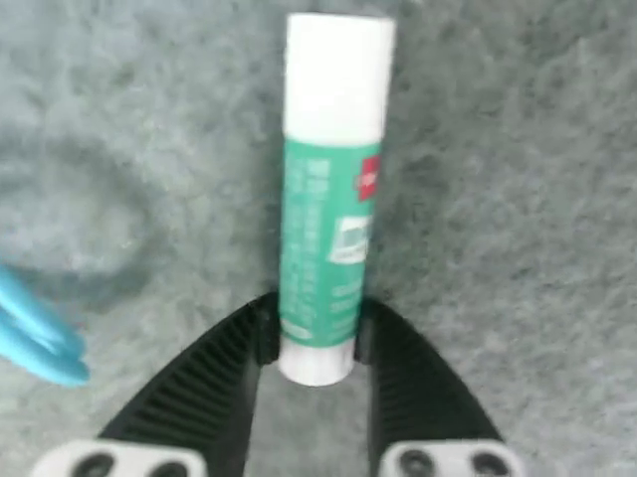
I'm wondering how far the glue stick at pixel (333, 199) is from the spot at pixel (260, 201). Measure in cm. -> 2.8 cm.
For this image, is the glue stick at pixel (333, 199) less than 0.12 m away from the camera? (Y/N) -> Y.
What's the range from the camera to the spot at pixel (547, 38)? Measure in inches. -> 3.7 in.
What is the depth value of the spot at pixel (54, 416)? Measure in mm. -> 148 mm.
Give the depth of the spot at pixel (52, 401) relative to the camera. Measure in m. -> 0.145 m.
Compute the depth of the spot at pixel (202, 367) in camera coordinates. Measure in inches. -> 3.8 in.
